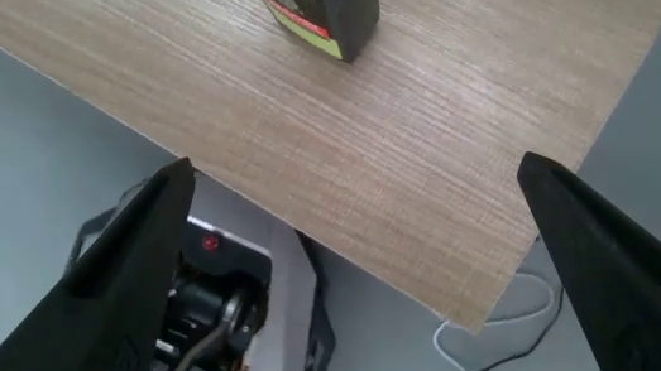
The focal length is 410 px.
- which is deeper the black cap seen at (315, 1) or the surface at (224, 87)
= surface at (224, 87)
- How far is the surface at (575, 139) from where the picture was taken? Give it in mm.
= 253
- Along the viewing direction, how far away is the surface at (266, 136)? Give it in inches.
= 10.8
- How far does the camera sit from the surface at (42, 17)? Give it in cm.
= 29.8
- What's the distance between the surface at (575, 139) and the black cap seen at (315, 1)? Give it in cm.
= 17.7
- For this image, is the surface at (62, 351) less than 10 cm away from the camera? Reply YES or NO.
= YES
